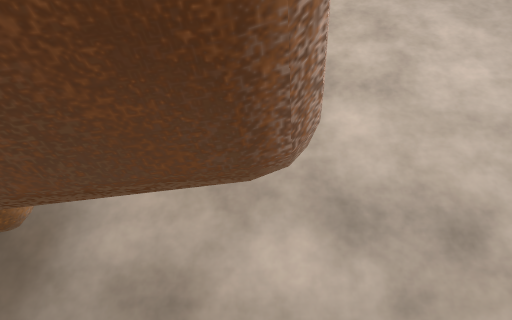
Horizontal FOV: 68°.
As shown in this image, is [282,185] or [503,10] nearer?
[282,185]

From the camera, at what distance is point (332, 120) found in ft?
3.909

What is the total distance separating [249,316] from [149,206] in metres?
0.415

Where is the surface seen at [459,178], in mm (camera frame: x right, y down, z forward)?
(552, 50, 1036)

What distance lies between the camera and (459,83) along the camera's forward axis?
4.033 feet

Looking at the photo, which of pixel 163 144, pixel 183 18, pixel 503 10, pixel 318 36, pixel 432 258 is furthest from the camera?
pixel 503 10

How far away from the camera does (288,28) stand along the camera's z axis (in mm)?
168

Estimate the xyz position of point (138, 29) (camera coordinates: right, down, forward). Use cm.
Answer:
(-4.7, -5.2, 15.4)

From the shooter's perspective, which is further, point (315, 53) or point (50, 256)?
point (50, 256)

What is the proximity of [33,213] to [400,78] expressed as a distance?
1.209 m

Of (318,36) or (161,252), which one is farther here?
(161,252)

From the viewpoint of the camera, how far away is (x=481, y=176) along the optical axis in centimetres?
103.3

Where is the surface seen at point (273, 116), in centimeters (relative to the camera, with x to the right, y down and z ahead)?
(1.0, -2.4, 21.1)

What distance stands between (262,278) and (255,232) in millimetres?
123

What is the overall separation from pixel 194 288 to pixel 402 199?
58.5 centimetres

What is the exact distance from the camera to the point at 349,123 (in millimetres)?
1179

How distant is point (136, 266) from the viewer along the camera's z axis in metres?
0.980

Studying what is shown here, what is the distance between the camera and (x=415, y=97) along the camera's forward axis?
47.76 inches

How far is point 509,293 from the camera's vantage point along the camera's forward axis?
2.824 ft

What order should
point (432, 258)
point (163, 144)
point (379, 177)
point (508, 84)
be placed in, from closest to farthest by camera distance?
point (163, 144), point (432, 258), point (379, 177), point (508, 84)

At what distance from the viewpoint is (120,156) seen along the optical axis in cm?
22.1

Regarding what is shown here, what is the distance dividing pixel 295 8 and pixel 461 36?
4.705ft

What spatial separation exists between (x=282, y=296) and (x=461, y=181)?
573 millimetres
